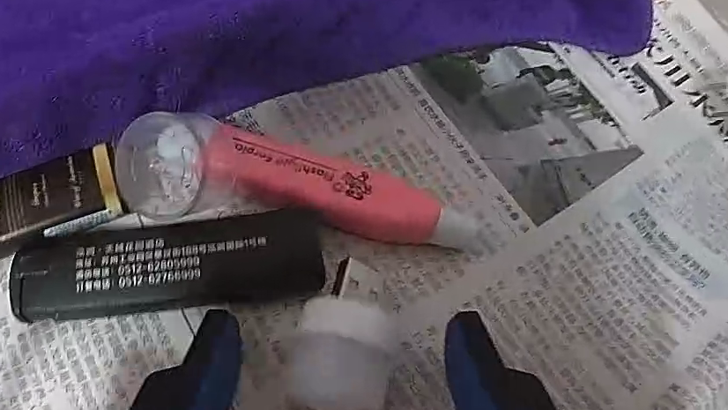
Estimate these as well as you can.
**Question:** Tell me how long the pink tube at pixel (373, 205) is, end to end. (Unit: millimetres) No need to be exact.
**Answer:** 76 millimeters

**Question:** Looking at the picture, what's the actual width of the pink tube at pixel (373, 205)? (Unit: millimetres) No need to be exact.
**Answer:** 18 millimeters

